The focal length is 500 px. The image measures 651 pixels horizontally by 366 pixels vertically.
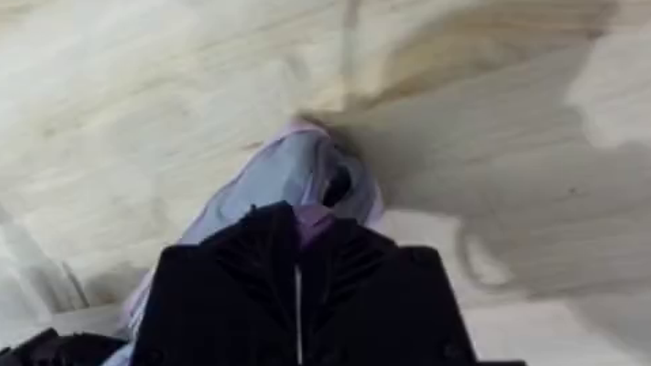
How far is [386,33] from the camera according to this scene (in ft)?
0.902

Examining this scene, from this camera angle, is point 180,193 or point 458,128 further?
point 180,193

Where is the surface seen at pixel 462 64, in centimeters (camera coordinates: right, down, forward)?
(7.3, -6.3, 26.9)

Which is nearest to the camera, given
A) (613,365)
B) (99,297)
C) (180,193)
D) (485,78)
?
(485,78)

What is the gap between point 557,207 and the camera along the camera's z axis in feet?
0.915

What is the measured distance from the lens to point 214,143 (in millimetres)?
326

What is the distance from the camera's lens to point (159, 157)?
13.45 inches

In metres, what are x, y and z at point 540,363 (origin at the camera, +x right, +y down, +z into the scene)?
(0.130, 0.110, 0.311)

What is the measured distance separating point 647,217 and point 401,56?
0.153m

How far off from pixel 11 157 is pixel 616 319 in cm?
43.4

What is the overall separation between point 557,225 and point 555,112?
0.063 metres

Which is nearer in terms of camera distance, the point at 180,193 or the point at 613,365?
the point at 613,365

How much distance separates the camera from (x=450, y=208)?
0.296m

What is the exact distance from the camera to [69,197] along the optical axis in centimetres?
37.7

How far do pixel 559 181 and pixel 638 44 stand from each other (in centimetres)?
7.5

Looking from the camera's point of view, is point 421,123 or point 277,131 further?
point 277,131

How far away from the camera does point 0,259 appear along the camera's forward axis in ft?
1.384

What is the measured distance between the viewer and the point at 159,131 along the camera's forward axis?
335mm

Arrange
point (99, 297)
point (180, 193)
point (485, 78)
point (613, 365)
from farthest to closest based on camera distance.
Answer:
point (99, 297), point (180, 193), point (613, 365), point (485, 78)

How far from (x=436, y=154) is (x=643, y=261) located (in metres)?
0.122

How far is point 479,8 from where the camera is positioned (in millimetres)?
259

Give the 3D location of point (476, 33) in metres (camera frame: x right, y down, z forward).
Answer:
(0.078, -0.078, 0.263)

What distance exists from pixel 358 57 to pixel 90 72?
189mm
